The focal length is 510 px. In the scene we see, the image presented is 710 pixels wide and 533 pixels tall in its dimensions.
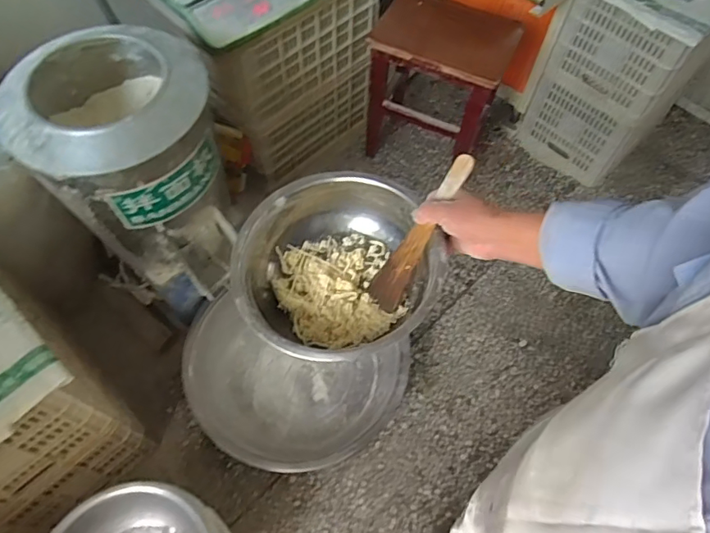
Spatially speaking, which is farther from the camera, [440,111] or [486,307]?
[440,111]

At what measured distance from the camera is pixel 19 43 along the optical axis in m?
1.213

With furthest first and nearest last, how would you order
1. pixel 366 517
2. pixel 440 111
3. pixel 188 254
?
1. pixel 440 111
2. pixel 366 517
3. pixel 188 254

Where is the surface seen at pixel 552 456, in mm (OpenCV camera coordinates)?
(130, 125, 339)

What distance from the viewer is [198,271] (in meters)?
1.132

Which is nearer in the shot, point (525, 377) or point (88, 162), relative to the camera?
point (88, 162)

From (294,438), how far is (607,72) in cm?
138.2

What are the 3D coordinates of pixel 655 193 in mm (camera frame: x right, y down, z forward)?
(1048, -253, 1787)

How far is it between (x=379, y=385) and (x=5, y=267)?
3.173 ft

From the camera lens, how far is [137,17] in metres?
1.281

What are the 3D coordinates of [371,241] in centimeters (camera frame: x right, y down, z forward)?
(2.2, -3.3, 68.3)

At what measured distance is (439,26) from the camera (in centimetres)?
141.2

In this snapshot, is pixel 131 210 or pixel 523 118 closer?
pixel 131 210

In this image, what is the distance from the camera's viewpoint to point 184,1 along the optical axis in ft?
3.581

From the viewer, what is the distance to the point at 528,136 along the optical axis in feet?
6.153

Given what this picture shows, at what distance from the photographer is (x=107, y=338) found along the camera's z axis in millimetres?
1407

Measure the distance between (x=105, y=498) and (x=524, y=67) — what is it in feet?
5.398

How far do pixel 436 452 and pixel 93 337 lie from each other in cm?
97.3

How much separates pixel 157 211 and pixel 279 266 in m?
0.419

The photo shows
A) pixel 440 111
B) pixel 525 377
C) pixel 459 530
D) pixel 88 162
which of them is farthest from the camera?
pixel 440 111

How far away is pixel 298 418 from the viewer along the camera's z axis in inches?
53.90

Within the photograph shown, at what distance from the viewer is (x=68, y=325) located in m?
1.374

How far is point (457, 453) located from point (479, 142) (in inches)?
44.86
